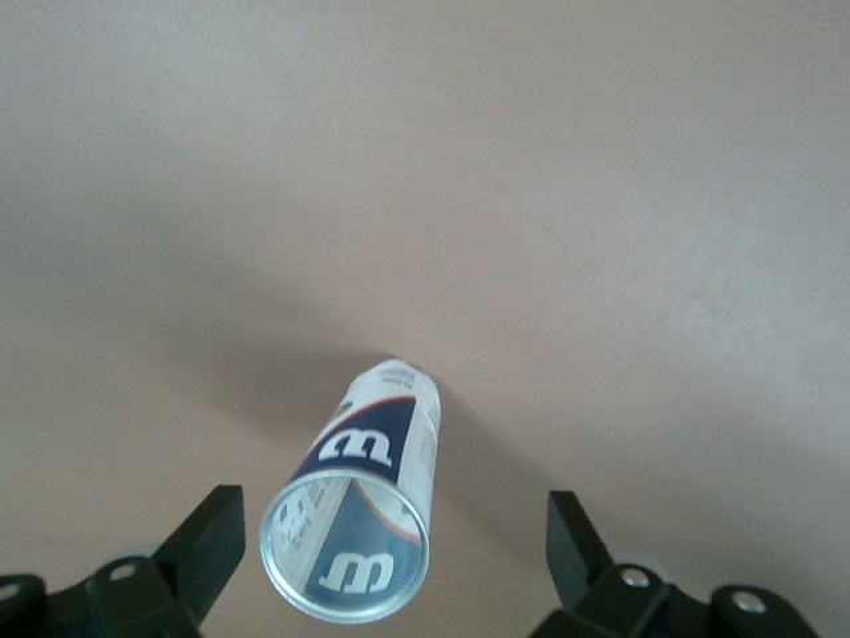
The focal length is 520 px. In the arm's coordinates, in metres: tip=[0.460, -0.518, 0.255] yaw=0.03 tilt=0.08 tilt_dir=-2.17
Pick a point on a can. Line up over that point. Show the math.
Can: at (367, 471)
Going straight down, the gripper lands at: (431, 353)
Error right in the image ≈ -0.024 m
Error up in the image ≈ -0.018 m
Image right, in the arm's axes = (cos(yaw), sin(yaw)) = (cos(0.03), sin(0.03)) = (1.000, 0.030)
Image up, in the arm's axes = (-sin(yaw), cos(yaw)) = (-0.030, 1.000)
Move = error right × image right + error up × image up = -0.024 × (1.000, 0.030) + (-0.018) × (-0.030, 1.000) = (-0.023, -0.019) m
Target = tip + move = (0.460, -0.518) + (-0.023, -0.019) = (0.437, -0.537) m
Length of the move = √((-0.023)² + (-0.019)²) = 0.030 m
Lined up already (within 0.02 m)? 0.030 ≥ 0.02, so no
